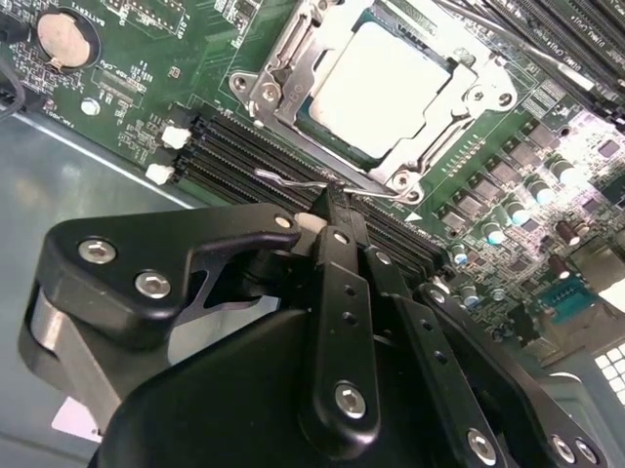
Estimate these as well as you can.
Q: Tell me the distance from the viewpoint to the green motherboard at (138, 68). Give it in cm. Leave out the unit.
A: 16.1
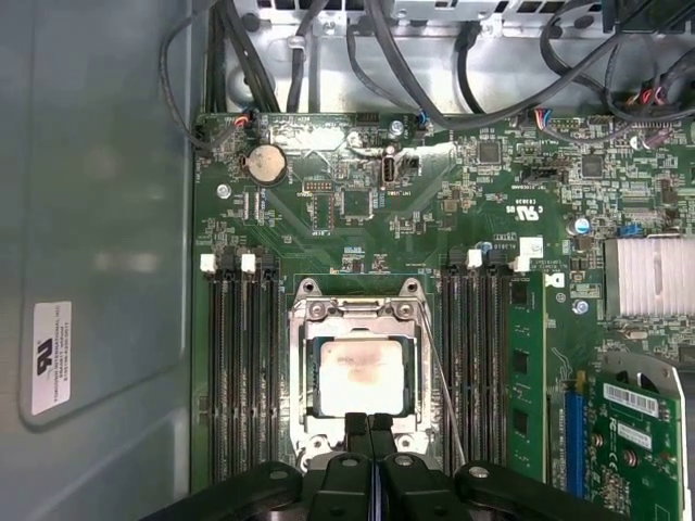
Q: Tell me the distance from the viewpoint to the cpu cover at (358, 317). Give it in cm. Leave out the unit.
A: 22.7
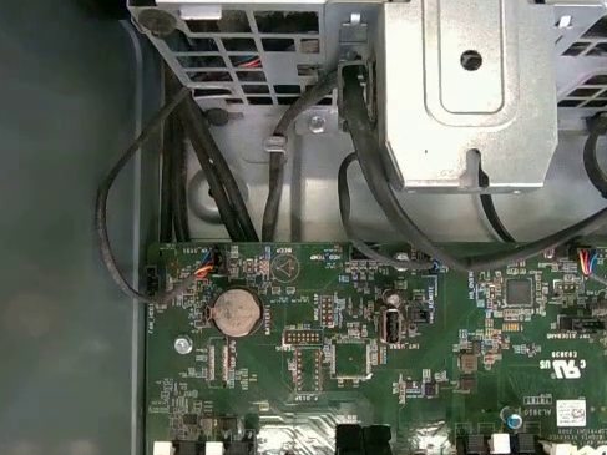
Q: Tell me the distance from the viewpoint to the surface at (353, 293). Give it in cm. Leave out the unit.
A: 21.3
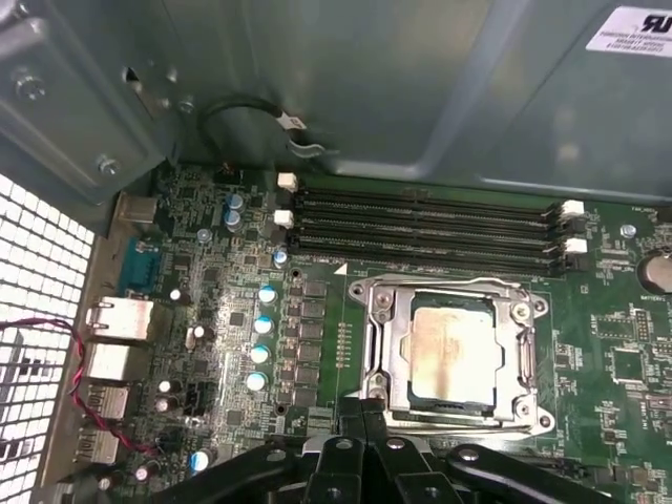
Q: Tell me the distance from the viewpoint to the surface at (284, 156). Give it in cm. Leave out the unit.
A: 21.8
